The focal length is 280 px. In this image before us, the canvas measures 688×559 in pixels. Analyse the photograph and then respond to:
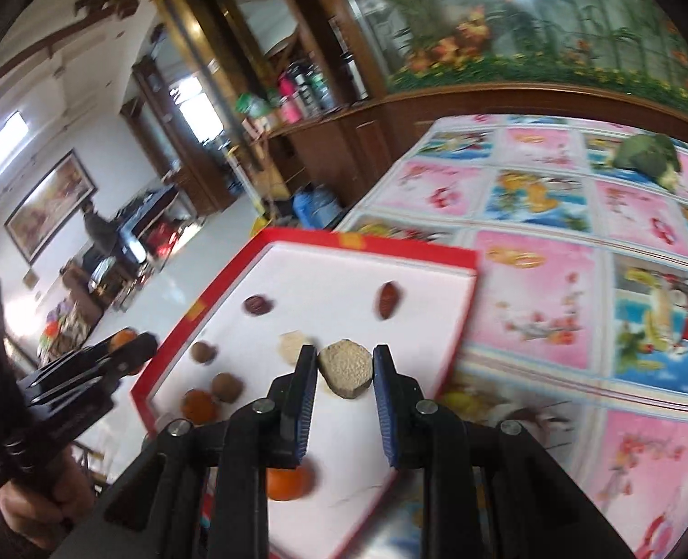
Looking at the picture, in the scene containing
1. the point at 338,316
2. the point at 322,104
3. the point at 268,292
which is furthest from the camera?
the point at 322,104

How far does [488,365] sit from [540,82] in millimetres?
1251

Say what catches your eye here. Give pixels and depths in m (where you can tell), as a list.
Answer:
- green vegetable [648, 159]
- flowery pink cloth [551, 280]: 0.187 m
- tray [392, 247]: 0.251 m

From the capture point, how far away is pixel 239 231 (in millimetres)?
2649

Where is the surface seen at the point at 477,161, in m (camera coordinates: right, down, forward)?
(0.202, -0.180, 0.365)

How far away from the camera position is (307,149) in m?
1.55

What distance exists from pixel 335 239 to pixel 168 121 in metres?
3.69

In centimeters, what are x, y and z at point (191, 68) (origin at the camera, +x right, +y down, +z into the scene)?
(-121.6, -169.6, 151.7)

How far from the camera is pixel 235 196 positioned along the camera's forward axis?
359.7 cm

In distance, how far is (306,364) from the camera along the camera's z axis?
4.08 inches

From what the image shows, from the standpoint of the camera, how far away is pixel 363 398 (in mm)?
179

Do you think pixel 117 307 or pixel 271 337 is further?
pixel 117 307

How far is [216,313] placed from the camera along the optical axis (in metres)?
0.30

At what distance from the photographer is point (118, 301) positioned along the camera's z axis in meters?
2.82

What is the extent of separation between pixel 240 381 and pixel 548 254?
297 millimetres

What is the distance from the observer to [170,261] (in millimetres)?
3080

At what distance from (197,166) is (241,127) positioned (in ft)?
5.71

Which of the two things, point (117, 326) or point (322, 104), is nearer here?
point (322, 104)
